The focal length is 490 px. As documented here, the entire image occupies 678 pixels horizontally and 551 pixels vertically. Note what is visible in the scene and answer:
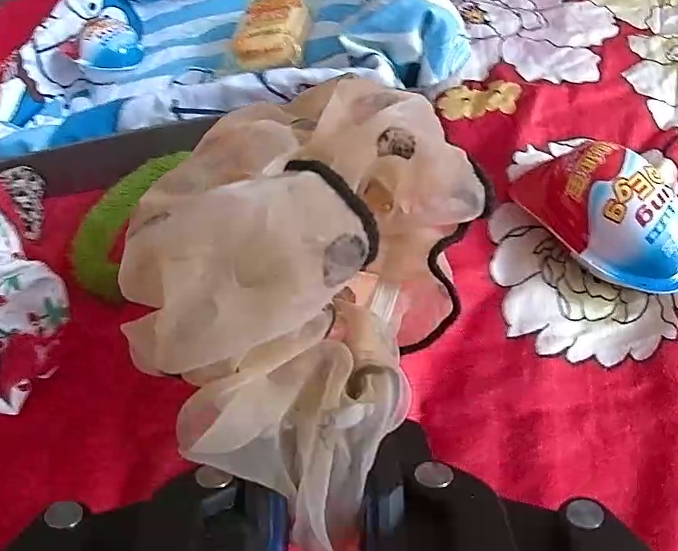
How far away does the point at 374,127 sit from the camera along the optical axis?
3.37 inches

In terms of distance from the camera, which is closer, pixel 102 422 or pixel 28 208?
pixel 102 422

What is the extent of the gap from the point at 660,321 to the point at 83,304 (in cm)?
24.1

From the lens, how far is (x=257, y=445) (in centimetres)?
7.3

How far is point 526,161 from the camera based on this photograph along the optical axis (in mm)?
191

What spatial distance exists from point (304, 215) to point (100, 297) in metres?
0.17

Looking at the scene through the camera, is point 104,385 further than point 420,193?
Yes

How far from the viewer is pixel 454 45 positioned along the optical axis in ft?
0.60

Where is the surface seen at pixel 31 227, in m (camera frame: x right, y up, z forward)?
(-0.169, 0.025, 0.231)

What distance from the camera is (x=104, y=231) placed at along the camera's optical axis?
0.708 ft

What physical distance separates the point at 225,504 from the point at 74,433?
135 millimetres

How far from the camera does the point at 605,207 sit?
14.9cm

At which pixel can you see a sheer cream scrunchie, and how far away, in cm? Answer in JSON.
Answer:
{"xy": [282, 221], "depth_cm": 7.1}

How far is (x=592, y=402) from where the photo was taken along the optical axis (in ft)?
0.48

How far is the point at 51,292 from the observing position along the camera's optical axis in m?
0.15

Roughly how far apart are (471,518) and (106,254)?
0.643ft

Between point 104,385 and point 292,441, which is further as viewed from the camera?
point 104,385

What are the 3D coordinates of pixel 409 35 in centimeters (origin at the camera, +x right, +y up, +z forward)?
(2.9, 9.5, 17.7)
